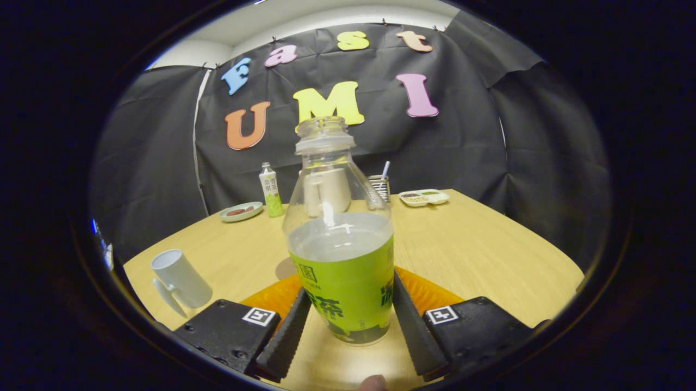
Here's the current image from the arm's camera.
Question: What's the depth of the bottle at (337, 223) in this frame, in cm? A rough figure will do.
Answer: Approximately 9 cm.

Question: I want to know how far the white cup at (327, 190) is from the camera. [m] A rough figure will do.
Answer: Approximately 0.09 m.

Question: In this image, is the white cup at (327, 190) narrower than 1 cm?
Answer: Nope.

